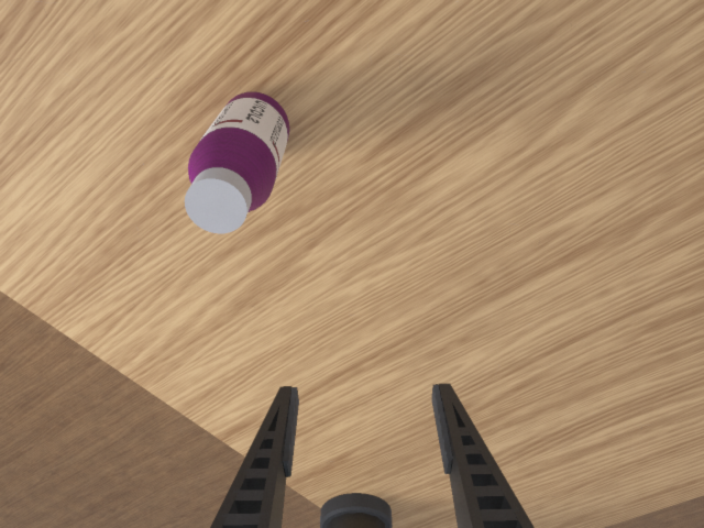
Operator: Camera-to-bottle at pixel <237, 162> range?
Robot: 24.4 centimeters
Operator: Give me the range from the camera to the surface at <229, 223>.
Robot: 24.0 centimeters
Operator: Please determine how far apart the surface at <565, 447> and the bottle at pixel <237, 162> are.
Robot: 48.8 centimeters
